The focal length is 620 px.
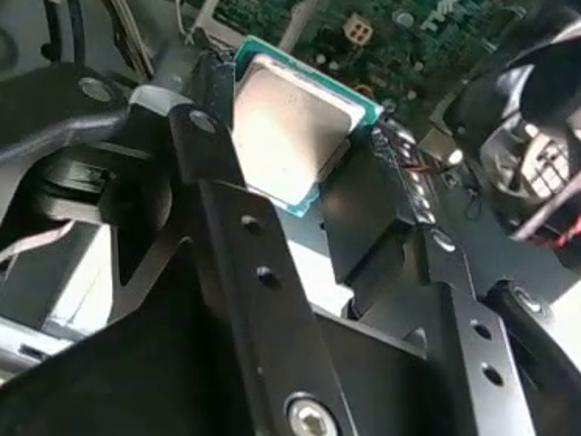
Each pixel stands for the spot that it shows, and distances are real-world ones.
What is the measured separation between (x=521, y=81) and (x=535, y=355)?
6.97 inches

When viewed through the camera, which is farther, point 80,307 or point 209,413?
point 80,307

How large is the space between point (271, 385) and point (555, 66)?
8.02 inches

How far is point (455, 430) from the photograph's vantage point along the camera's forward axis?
7.9cm

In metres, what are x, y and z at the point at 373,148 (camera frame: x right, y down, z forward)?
(0.019, -0.016, 0.146)

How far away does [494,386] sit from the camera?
0.087 metres

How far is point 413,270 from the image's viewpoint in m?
0.116

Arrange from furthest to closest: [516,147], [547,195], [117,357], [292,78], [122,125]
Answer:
1. [516,147]
2. [547,195]
3. [292,78]
4. [122,125]
5. [117,357]

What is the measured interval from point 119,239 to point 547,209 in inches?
5.81

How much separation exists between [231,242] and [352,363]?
0.023 metres

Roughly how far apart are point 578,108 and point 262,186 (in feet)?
0.406

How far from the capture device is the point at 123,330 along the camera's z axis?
0.072 m

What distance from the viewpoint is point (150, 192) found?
0.351 ft

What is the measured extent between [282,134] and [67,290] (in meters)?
0.115

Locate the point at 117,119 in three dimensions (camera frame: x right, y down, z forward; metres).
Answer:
(-0.029, -0.017, 0.102)

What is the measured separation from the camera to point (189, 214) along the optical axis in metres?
0.090

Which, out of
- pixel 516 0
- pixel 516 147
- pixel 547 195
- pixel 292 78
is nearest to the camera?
pixel 292 78

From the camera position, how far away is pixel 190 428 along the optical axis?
0.066m

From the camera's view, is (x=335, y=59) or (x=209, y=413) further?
(x=335, y=59)

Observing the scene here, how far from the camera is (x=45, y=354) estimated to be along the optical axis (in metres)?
0.225

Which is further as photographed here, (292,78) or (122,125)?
(292,78)

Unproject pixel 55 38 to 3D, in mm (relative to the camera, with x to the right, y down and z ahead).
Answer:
(-125, -95, 312)

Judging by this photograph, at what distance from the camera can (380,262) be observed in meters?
0.130
